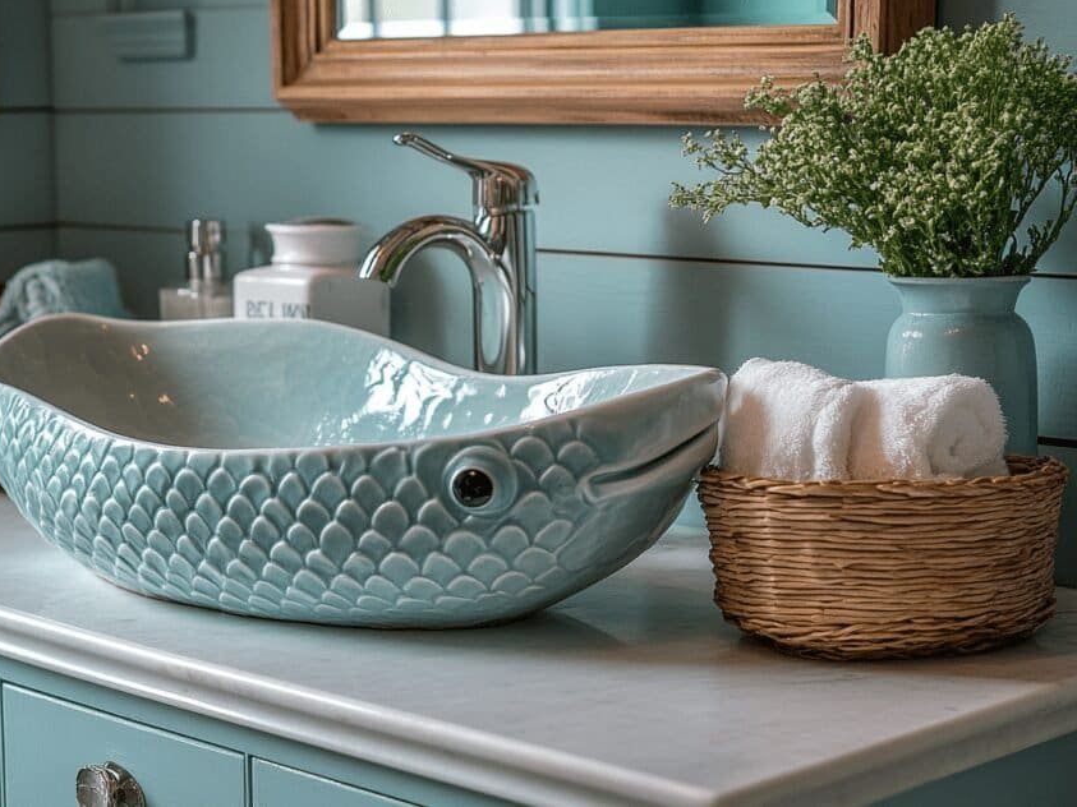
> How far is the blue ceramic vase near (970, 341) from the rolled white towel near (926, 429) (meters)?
They're about 0.13 metres apart.
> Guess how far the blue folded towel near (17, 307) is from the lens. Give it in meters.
2.37 metres from the camera.
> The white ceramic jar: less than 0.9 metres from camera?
No
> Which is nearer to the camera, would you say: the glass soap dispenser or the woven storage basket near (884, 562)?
Looks like the woven storage basket.
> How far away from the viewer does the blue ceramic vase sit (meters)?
Estimated at 1.82 metres.
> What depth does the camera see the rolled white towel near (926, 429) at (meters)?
Depth: 1.72 metres.
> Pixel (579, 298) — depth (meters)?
2.18 metres, roughly.
